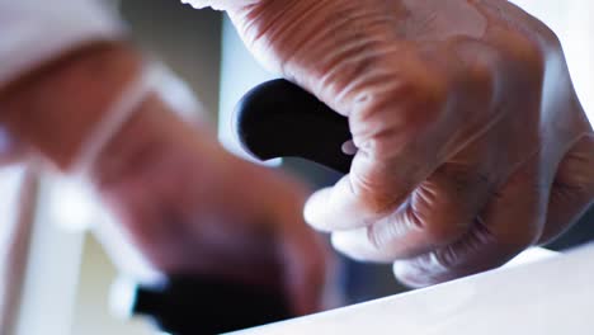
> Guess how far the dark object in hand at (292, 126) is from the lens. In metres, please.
Somewhere near 0.352 m.
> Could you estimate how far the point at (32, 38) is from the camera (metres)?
Roughly 0.208 m.
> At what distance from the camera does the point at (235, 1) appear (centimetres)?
Around 34.6 cm.
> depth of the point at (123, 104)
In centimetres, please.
That's 22.6 cm.
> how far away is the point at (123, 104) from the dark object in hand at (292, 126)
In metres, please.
Somewhere around 0.133 m.
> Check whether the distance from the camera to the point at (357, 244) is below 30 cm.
No
